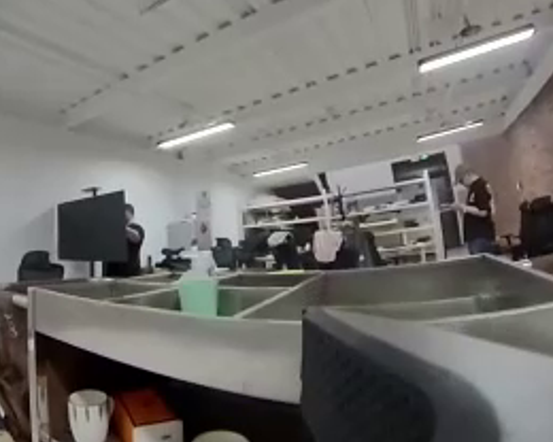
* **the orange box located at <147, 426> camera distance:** 50.0 centimeters
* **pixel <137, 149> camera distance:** 488.9 centimeters
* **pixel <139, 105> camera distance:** 368.3 centimeters
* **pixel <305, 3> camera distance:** 227.0 centimeters
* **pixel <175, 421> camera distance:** 52.9 centimeters
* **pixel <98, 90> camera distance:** 308.5 centimeters
